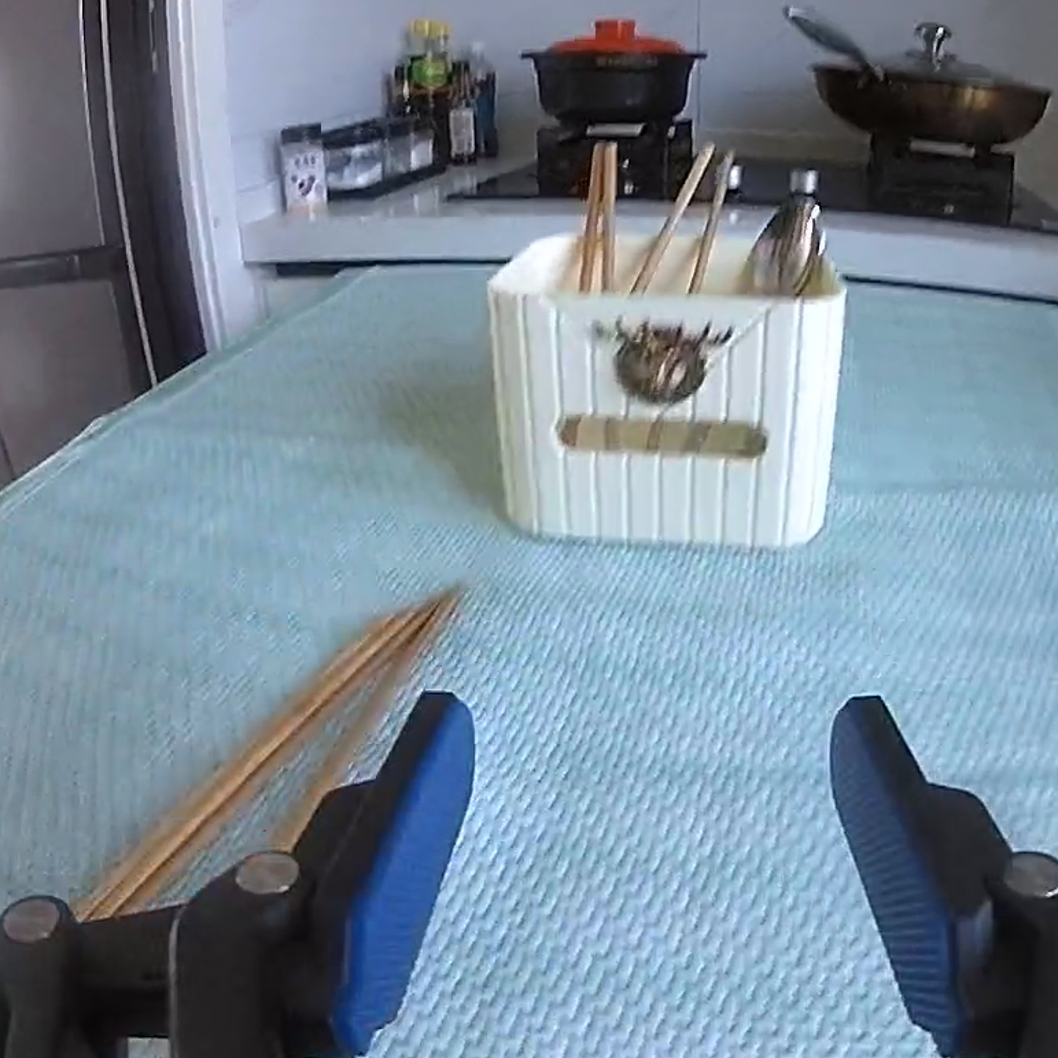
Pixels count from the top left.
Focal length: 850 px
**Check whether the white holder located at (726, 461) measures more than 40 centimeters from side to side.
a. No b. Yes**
a.

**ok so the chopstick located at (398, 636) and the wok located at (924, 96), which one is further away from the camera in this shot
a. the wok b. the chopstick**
a.

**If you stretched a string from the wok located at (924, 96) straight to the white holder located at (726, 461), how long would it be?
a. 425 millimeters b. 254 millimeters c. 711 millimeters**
c.

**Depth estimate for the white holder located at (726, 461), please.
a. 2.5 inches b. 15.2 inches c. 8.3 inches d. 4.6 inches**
b.

